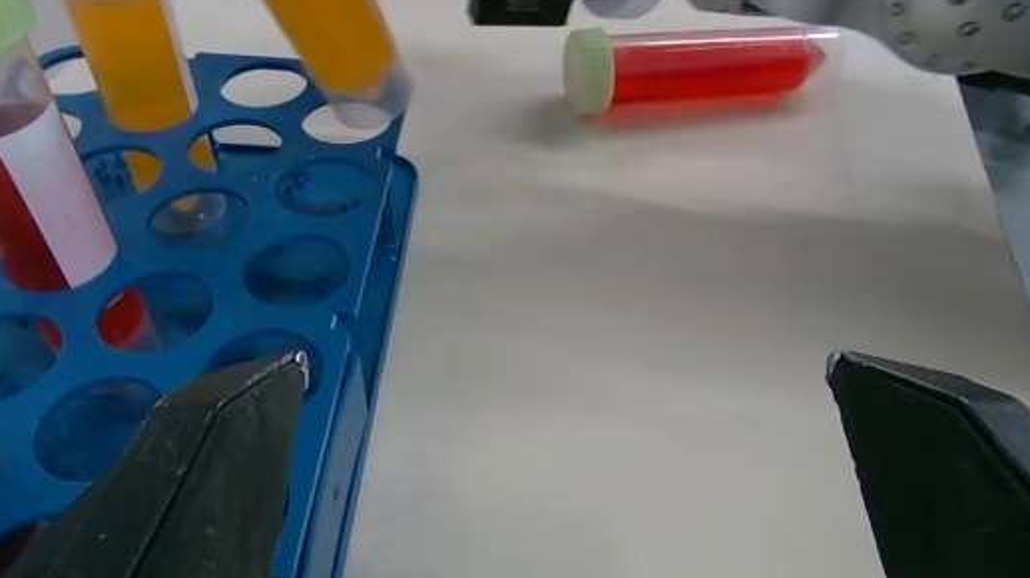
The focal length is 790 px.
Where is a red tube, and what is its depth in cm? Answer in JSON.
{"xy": [706, 68], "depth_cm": 32.4}
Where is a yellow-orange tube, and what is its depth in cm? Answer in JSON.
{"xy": [118, 10], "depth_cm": 21.7}
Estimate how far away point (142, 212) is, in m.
0.22
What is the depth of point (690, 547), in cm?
20.3
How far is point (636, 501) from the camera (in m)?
0.21
